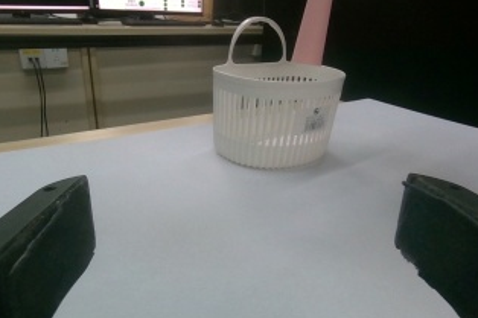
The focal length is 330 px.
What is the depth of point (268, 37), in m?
1.507
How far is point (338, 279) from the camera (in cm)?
22.7
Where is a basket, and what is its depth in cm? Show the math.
Location: (277, 114)
Edges: (213, 80), (335, 112)
Size in pixels = sqrt((335 - 213)^2 + (112 - 80)^2) = 126 px
Real size ≈ 14.1 cm
Distance from the camera = focal length * real size / size in pixels = 330 * 14.1 / 126 = 36.9 cm
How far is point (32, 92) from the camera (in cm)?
130.4
